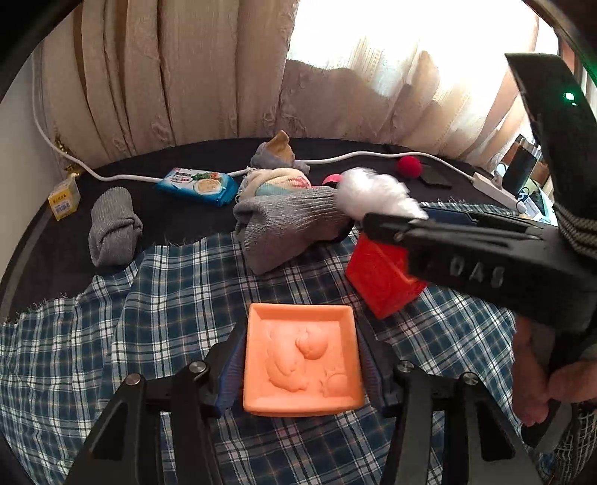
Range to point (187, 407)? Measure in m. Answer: Around 0.053 meters.
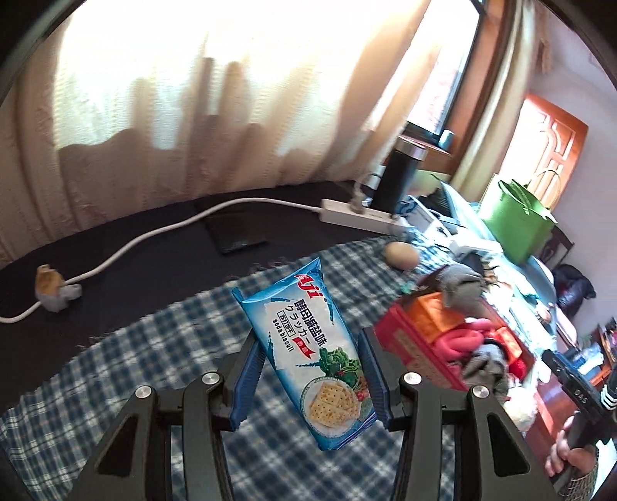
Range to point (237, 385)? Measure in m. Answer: Around 0.072 meters.
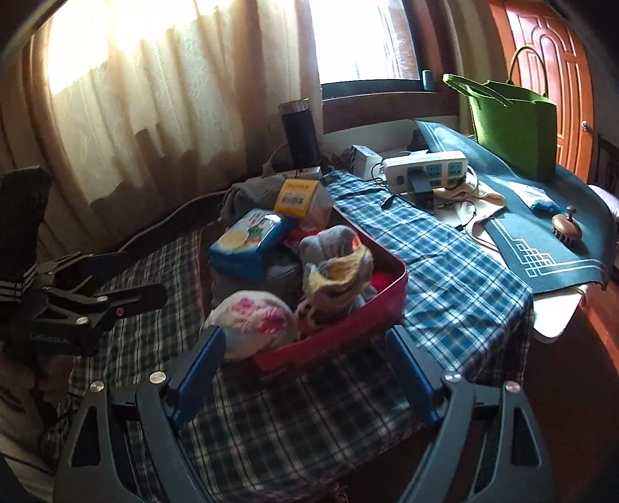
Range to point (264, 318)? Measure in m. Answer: Around 0.157 meters.
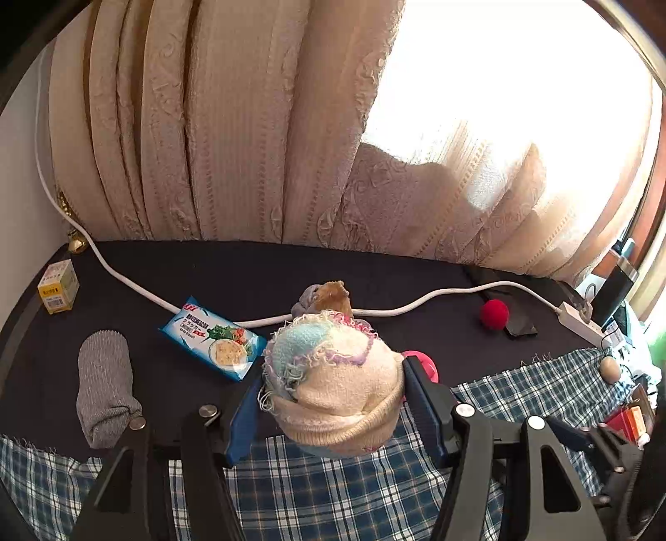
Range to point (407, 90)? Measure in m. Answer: Around 0.219 meters.
